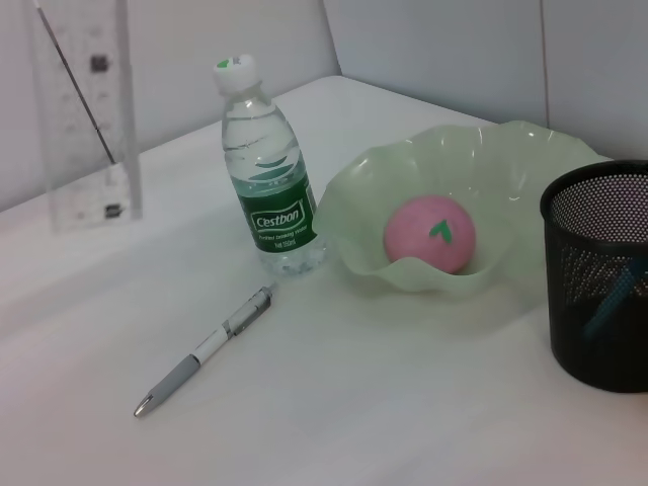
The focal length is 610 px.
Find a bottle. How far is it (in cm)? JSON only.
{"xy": [264, 159], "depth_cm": 45.9}
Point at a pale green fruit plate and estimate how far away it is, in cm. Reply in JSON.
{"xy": [496, 169], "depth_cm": 52.9}
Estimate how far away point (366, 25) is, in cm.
81.7
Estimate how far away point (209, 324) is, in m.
0.488
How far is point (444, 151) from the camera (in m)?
0.547
